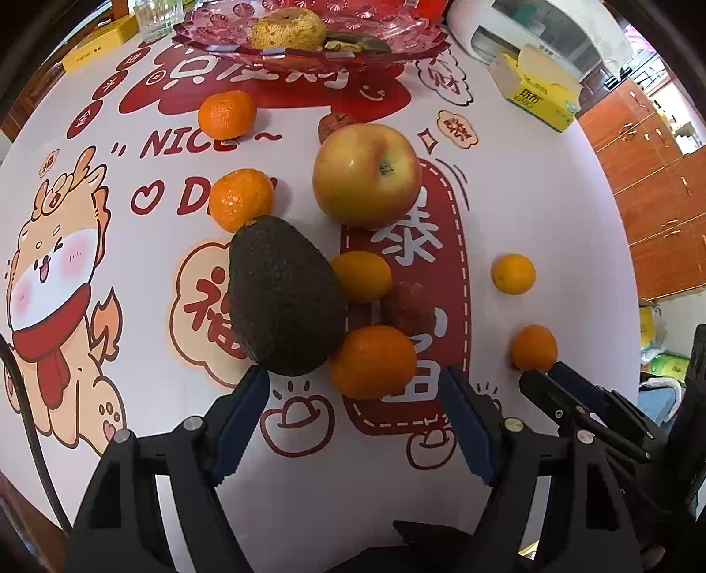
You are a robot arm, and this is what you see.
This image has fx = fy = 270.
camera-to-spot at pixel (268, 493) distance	0.133 m
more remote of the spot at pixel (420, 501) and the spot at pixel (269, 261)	the spot at pixel (420, 501)
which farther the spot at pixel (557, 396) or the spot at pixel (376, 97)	the spot at pixel (376, 97)
